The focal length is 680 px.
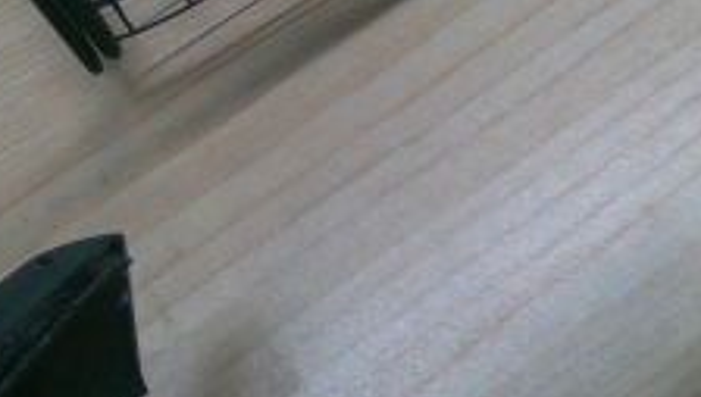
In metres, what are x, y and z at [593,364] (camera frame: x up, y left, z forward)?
(-0.028, -0.041, 0.113)

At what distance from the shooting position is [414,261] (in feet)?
0.405

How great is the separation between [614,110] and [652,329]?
0.041 m

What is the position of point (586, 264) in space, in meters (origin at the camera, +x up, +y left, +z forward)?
(-0.012, -0.042, 0.119)

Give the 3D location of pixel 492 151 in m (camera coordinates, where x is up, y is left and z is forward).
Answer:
(0.009, -0.027, 0.127)

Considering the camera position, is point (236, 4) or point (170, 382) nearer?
point (170, 382)

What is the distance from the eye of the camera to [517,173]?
0.411ft

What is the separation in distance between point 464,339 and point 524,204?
27 millimetres

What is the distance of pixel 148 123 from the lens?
145 millimetres

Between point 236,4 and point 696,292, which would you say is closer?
point 696,292

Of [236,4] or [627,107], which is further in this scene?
[236,4]

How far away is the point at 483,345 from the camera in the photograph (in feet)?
0.384

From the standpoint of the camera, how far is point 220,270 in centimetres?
12.8

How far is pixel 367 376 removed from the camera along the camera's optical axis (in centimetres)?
11.7

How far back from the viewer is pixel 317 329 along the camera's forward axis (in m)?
0.121

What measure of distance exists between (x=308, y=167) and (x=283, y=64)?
0.026 metres

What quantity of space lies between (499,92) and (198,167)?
0.202 ft

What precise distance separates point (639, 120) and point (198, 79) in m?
0.090

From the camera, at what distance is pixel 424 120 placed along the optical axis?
0.132m

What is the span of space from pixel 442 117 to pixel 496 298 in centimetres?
3.6

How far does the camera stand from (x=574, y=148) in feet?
0.411
